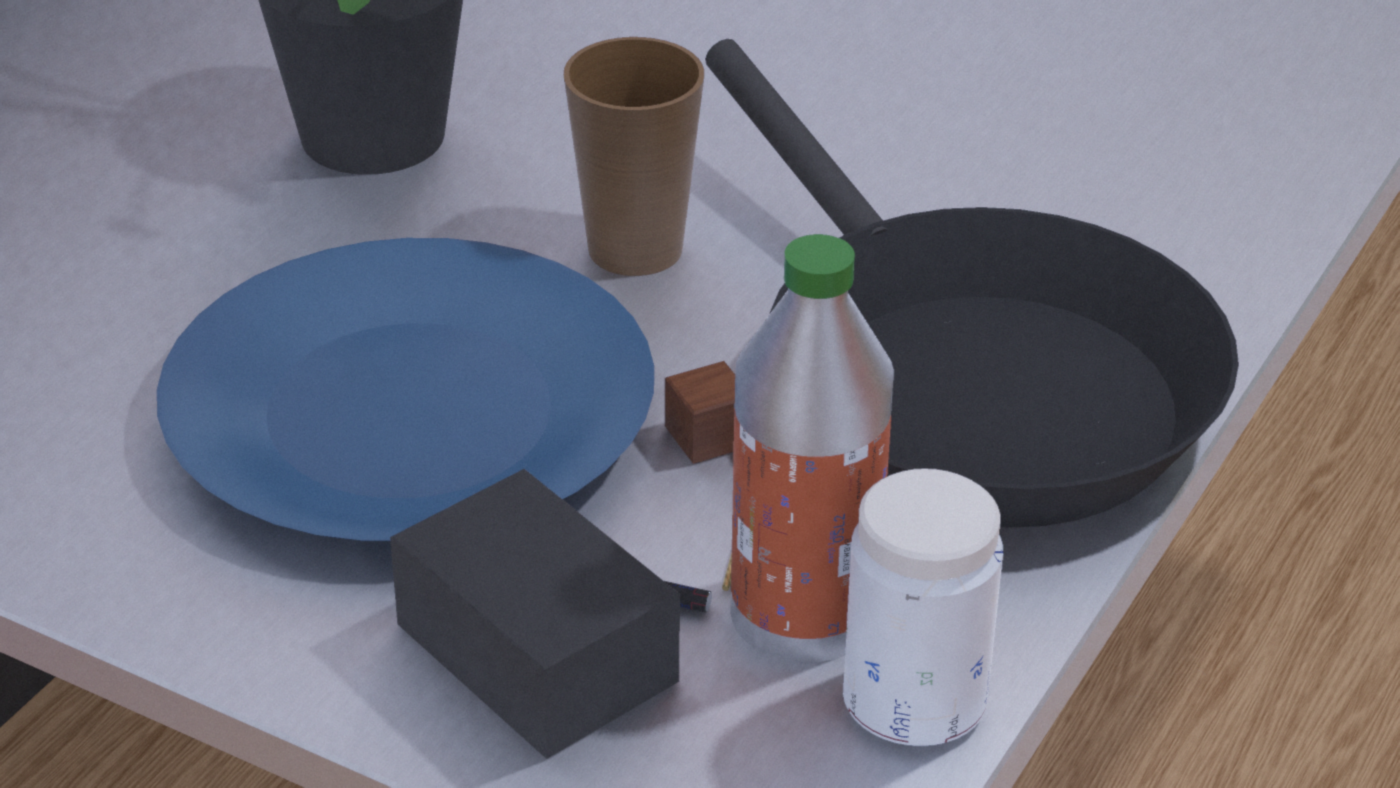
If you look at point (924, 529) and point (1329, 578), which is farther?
point (1329, 578)

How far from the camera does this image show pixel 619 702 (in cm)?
120.9

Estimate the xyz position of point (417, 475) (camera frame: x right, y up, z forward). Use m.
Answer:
(-0.142, -0.041, 1.344)

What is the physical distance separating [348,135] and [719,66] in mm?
217

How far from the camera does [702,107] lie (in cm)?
162.8

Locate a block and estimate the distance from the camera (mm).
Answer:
[701, 410], 1339 mm

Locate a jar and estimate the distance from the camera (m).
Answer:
[922, 607], 1.144 m

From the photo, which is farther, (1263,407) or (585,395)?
(1263,407)

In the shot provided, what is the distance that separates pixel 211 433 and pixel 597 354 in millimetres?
204

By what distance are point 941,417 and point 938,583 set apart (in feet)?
0.83

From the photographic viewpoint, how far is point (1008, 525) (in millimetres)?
1319

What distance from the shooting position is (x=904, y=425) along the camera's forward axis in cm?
137.9

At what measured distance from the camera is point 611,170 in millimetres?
1439

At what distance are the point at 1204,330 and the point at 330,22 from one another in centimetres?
50.7

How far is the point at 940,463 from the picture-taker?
1.35 m

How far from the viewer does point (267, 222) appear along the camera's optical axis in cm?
152.7

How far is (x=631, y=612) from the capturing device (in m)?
1.19

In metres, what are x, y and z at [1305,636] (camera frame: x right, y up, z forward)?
(0.501, -0.201, 2.220)
